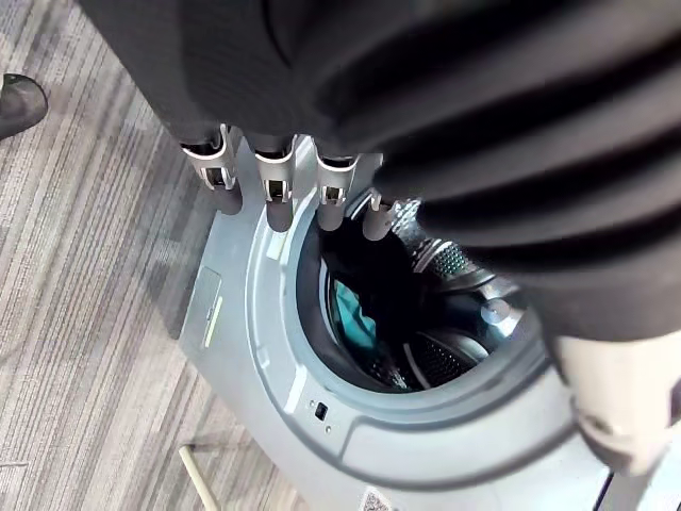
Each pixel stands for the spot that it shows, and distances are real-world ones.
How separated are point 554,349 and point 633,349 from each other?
2.1cm

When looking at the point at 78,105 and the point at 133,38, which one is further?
the point at 78,105

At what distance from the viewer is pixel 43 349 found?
1.716 ft

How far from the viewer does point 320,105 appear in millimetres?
67

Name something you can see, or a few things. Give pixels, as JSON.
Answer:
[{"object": "teal cloth", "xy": [355, 319]}, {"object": "drum", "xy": [425, 309]}]

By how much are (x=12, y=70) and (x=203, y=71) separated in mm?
591

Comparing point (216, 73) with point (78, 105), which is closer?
point (216, 73)

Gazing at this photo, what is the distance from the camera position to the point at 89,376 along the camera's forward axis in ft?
1.886

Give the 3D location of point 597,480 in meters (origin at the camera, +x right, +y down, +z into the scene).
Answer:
(0.158, 0.136, 0.204)

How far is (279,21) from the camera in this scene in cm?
5.5

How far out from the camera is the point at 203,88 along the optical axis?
0.074m

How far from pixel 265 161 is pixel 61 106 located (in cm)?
53.0

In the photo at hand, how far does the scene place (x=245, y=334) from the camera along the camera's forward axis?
0.473 meters

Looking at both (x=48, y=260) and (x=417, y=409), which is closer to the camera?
(x=417, y=409)

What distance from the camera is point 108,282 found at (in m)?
0.553

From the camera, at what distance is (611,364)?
9.7cm

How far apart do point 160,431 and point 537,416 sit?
2.440ft

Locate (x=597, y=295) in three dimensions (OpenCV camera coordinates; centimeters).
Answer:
(5.6, 0.7, 7.2)
